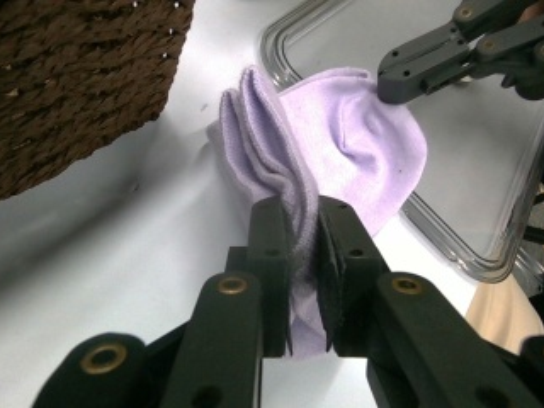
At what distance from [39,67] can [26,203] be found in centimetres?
6.3

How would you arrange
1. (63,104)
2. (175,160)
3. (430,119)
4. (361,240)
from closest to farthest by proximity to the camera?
(361,240), (63,104), (175,160), (430,119)

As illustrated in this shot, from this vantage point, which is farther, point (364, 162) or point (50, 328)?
point (364, 162)

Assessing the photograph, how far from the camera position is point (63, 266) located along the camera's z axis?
0.130 meters

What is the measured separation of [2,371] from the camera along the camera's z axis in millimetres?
113

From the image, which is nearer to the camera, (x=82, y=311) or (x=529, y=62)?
(x=82, y=311)

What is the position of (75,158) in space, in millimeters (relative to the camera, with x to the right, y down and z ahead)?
(-73, -17, 135)

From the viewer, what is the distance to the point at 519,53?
0.541ft

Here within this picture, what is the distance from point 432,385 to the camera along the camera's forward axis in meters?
0.050

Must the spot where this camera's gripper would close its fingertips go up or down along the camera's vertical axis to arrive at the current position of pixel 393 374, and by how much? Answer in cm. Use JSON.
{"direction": "down", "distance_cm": 2.4}

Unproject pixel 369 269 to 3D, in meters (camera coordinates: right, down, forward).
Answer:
(0.020, 0.013, 0.076)

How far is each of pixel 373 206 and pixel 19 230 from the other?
142 mm

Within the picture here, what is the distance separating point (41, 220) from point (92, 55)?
2.57 inches

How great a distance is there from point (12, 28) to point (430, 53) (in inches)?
6.40

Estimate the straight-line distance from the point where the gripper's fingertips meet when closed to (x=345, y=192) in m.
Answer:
0.061

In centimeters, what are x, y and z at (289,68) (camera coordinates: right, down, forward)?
(1.0, -7.7, 21.0)

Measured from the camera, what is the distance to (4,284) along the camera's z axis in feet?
0.396

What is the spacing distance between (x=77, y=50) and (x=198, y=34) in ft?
0.353

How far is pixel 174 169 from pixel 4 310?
3.15 inches

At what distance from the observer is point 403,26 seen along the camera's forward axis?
278 mm

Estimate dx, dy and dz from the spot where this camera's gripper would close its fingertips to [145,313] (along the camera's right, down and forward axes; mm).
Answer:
(-54, 33, 23)

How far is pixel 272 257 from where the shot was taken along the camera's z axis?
0.075 meters

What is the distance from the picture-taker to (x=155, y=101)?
151mm

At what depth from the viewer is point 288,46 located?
21.8 cm

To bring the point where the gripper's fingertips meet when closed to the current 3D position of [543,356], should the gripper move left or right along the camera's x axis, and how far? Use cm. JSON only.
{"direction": "right", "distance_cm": 3.3}

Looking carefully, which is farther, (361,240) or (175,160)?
(175,160)

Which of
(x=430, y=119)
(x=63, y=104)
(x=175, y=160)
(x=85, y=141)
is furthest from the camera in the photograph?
(x=430, y=119)
